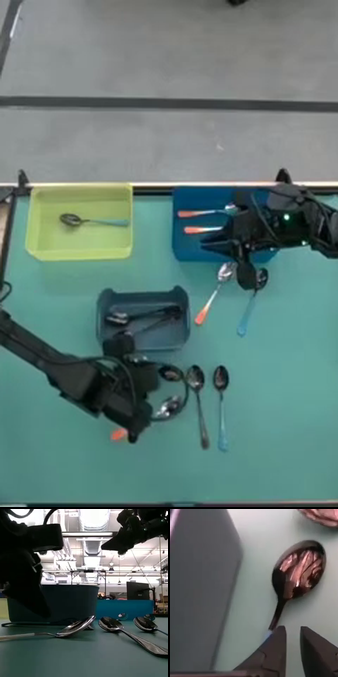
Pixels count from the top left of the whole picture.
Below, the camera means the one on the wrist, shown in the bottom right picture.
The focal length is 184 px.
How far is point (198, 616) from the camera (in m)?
0.089
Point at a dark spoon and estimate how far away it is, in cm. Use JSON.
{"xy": [295, 572], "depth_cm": 12.5}
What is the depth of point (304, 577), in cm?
12.4
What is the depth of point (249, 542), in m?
0.157
